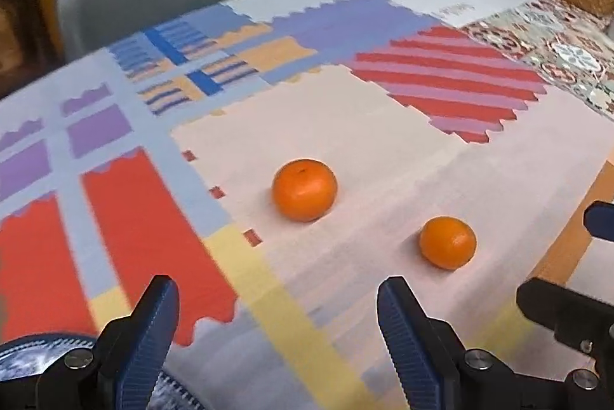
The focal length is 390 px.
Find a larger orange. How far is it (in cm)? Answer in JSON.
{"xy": [305, 189], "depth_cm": 23.3}
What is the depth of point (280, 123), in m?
0.328
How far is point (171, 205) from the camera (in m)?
0.272
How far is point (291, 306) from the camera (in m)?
0.212
